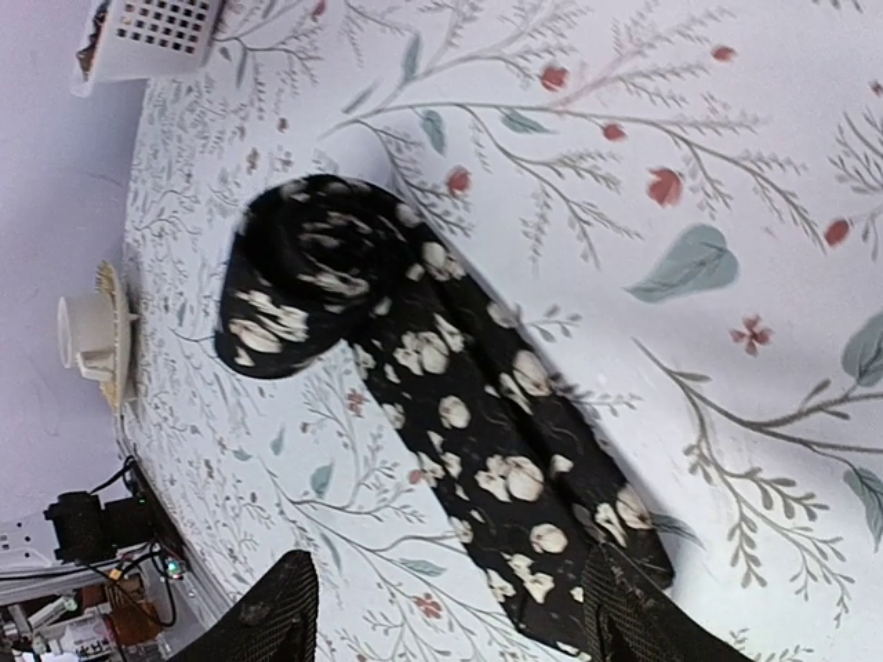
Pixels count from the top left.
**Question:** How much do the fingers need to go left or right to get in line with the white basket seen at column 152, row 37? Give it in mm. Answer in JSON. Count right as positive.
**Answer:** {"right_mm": -235}

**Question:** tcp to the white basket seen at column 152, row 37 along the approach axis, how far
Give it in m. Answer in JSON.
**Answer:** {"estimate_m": 0.292}

